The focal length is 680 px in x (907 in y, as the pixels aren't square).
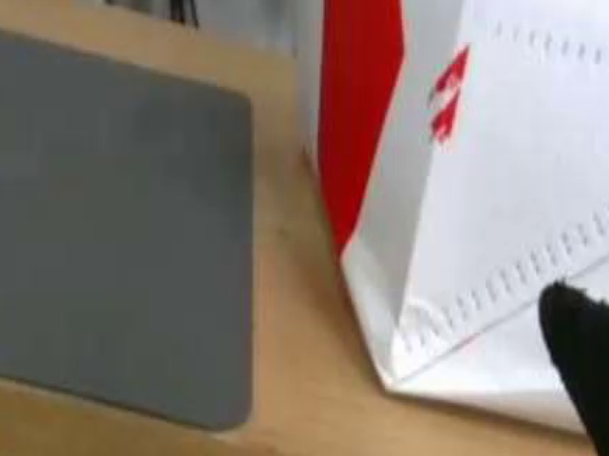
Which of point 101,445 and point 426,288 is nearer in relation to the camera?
point 101,445

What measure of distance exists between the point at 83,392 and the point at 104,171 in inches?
6.52

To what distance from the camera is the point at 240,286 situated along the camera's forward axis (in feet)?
0.890

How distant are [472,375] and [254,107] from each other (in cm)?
34.3

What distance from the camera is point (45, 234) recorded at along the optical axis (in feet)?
0.855

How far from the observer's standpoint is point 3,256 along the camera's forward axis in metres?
0.237

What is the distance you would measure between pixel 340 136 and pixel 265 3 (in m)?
2.611

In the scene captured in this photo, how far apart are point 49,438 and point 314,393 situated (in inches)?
3.34

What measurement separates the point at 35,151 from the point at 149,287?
0.122 meters

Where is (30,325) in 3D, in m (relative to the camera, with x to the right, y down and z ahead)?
(-0.088, 0.023, 0.206)

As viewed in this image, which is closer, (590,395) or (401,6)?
(590,395)

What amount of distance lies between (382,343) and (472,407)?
0.035 metres

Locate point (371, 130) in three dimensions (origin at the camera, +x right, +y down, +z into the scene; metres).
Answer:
(0.023, -0.025, 0.248)

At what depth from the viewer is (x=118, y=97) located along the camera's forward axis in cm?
45.7

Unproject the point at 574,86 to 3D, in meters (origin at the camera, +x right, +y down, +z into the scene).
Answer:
(0.081, -0.032, 0.220)

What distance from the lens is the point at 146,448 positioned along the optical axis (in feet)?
0.619

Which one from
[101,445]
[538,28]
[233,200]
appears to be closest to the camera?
[101,445]

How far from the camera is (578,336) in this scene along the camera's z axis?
0.122m

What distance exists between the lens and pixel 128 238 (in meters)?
0.279

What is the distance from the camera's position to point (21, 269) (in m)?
0.234

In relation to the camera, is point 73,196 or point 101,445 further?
point 73,196

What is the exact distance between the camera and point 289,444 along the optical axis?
196 mm

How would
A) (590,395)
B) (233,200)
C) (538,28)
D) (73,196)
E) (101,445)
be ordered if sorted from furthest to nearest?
(233,200) → (73,196) → (538,28) → (101,445) → (590,395)
